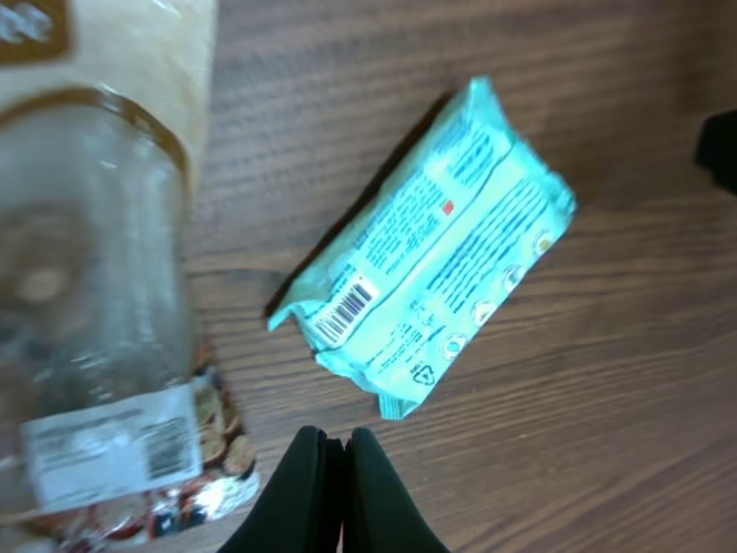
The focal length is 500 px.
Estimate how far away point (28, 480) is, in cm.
15.1
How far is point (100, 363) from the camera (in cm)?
15.4
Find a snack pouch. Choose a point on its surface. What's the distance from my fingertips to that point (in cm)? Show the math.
Where the fingertips would meet: at (324, 453), depth: about 9.5 cm
Snack pouch: at (392, 300), depth: about 19.6 cm
Ahead = object depth - fingertip depth = 19.6 - 9.5 = 10.1 cm
Right of the fingertips: about 2.6 cm
Down from the fingertips: about -2.5 cm
Distance = sqrt(ahead^2 + right^2 + down^2) = sqrt(10.1^2 + 2.6^2 + (-2.5)^2) = 10.7 cm
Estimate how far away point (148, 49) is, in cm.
15.6
